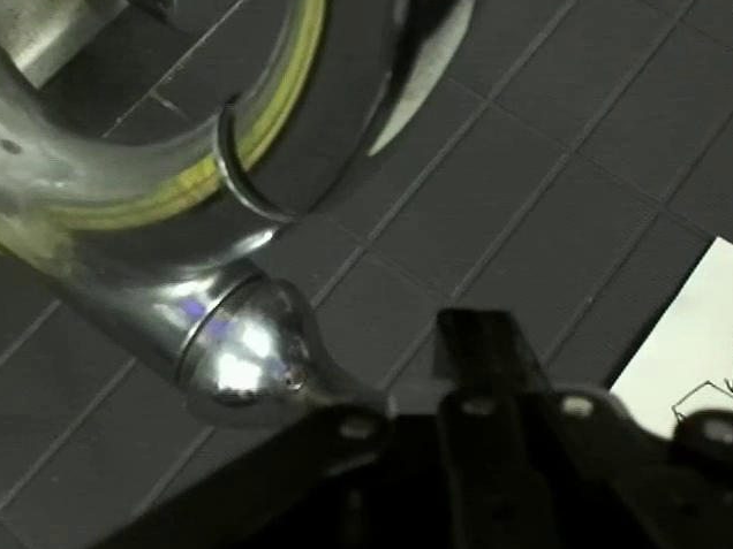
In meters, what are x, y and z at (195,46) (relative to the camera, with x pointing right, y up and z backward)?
(-0.088, 0.117, -0.431)

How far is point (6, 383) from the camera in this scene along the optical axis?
0.375 meters

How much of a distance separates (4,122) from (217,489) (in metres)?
0.182

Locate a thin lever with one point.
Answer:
(337, 391)

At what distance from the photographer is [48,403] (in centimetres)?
37.1

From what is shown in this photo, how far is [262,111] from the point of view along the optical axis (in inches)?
6.22

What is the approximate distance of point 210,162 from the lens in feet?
0.592

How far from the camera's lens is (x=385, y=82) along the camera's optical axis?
139mm

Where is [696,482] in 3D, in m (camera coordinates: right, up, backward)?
(0.039, -0.025, -0.103)

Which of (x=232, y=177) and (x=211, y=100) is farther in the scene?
(x=211, y=100)

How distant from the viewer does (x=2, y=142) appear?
0.793 feet

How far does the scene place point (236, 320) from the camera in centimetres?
23.2

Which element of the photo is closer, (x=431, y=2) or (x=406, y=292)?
(x=431, y=2)

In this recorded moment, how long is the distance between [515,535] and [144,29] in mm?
395

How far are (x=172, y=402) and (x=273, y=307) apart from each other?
154 mm

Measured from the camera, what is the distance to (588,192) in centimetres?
40.4

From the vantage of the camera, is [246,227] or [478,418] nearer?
[478,418]

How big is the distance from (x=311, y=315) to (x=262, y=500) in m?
0.146
